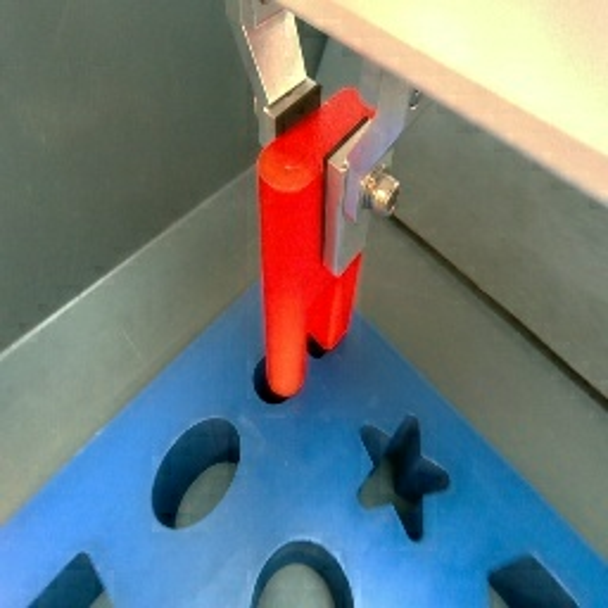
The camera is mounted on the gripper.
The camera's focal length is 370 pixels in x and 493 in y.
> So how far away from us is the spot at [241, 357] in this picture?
8.1 inches
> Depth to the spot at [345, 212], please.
4.8 inches
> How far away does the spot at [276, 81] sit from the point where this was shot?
4.8 inches
